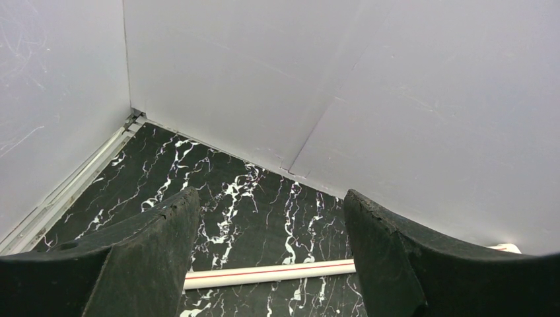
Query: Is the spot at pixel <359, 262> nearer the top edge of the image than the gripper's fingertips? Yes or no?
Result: No.
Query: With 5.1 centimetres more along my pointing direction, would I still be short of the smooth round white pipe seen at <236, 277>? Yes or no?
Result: Yes.
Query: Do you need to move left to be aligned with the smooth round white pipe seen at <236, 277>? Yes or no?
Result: Yes.
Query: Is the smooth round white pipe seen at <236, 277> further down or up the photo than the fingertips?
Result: Down.
